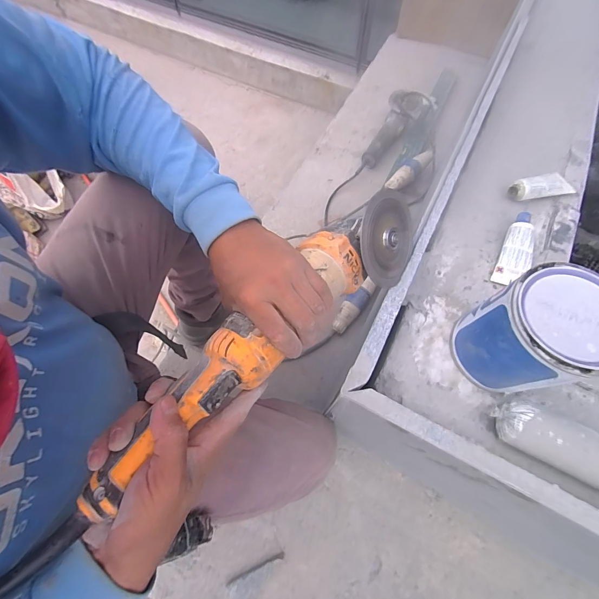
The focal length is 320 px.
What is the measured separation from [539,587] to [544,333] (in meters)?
0.67

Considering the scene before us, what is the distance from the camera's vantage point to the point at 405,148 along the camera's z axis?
1058 mm

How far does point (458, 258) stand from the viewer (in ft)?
1.45

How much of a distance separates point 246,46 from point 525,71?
6.469 feet

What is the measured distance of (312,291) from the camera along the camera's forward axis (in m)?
0.29

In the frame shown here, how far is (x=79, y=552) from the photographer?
0.717 ft

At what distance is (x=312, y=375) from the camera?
2.533 feet

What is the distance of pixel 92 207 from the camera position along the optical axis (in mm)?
397

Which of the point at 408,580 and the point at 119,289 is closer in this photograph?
the point at 119,289

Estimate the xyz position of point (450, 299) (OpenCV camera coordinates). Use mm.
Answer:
(195, 0, 416)

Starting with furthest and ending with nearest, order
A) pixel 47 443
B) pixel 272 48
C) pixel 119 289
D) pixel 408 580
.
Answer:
pixel 272 48
pixel 408 580
pixel 119 289
pixel 47 443

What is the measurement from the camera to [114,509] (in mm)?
209

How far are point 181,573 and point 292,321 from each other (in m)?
0.67

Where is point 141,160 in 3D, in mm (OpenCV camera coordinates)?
(-153, -135, 313)

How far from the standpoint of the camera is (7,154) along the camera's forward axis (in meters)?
0.27

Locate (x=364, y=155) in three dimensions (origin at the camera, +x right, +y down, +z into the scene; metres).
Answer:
(0.210, -0.465, 1.041)

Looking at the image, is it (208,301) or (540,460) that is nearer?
(540,460)

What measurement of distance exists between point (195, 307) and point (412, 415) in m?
0.47

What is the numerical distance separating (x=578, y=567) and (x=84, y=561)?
28.09 inches

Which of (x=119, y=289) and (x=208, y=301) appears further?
(x=208, y=301)

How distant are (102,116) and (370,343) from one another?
345mm

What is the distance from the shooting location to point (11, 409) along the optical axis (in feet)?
0.61

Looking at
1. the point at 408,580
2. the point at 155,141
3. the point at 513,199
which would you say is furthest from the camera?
the point at 408,580
